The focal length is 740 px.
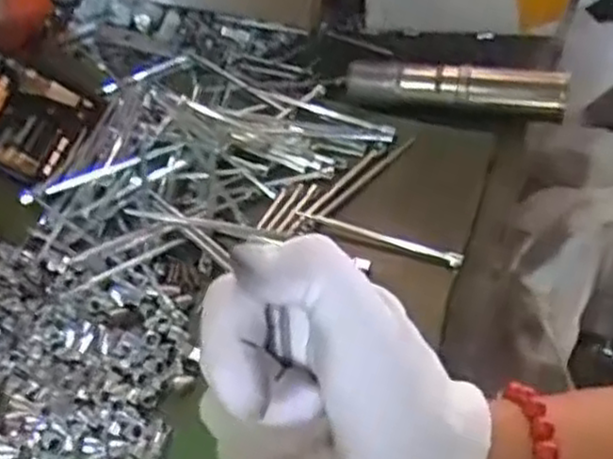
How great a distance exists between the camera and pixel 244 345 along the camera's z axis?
248 mm

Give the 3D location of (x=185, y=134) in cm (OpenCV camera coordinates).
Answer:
(-6.6, -5.2, 40.1)

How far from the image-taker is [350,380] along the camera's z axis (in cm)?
25.5

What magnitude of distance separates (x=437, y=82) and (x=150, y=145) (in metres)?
0.165

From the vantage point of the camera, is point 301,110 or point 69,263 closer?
point 69,263

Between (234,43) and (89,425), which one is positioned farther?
(234,43)

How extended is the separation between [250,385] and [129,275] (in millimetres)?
142

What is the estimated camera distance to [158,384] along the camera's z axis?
331 mm

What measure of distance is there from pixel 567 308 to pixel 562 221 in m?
0.099

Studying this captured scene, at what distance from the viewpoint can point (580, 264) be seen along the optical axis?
63.5 centimetres

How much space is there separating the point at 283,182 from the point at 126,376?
134mm

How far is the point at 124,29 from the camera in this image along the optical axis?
0.491 metres

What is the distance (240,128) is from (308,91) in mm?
54

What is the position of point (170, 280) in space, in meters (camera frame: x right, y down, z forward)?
(-0.067, 0.025, 0.364)

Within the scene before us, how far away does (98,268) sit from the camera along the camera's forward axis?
1.206ft

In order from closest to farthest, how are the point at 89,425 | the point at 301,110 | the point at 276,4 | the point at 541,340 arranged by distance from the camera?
the point at 89,425, the point at 301,110, the point at 276,4, the point at 541,340

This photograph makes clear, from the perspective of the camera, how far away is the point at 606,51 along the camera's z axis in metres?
0.709

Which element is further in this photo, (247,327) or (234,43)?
(234,43)

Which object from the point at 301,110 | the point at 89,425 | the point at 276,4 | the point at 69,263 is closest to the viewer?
the point at 89,425

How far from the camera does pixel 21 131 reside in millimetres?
408

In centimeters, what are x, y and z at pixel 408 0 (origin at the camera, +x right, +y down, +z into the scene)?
(6.1, -13.8, 45.1)

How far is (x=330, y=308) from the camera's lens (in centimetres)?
25.0

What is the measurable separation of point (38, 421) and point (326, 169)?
0.634 ft
